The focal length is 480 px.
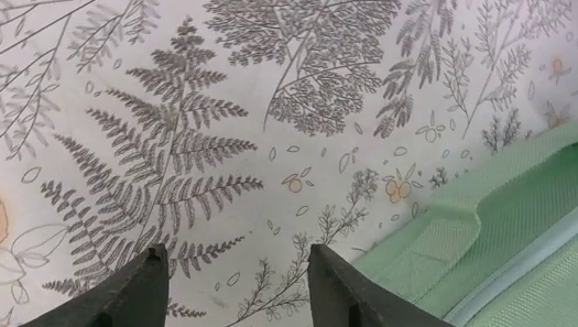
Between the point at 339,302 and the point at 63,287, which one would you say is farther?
the point at 63,287

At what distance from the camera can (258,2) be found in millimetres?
244

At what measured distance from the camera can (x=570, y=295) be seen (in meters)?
0.218

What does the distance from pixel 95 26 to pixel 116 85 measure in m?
0.027

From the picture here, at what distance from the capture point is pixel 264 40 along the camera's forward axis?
9.70 inches

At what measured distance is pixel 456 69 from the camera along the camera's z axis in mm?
303

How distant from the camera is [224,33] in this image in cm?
23.7

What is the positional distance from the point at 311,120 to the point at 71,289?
14.7cm

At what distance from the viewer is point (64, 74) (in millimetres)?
203

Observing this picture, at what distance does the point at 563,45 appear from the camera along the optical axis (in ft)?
1.133

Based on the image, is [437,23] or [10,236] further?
[437,23]

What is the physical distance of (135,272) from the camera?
111 millimetres

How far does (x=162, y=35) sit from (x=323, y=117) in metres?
0.094

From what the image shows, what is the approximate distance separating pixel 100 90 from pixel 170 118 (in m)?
0.034

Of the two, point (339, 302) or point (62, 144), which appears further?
point (62, 144)

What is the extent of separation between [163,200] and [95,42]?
7.8 centimetres

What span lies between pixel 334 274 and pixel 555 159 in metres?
0.201

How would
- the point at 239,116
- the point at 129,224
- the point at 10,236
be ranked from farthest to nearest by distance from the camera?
the point at 239,116, the point at 129,224, the point at 10,236

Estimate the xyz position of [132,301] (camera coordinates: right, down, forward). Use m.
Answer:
(-0.033, 0.029, 0.095)

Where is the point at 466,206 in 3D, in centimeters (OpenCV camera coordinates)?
(8.4, 2.1, 23.7)

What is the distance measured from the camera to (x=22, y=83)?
0.642 feet

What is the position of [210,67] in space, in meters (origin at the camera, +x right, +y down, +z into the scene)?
(-0.039, -0.047, 0.234)

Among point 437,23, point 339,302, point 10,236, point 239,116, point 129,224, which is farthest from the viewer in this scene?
point 437,23
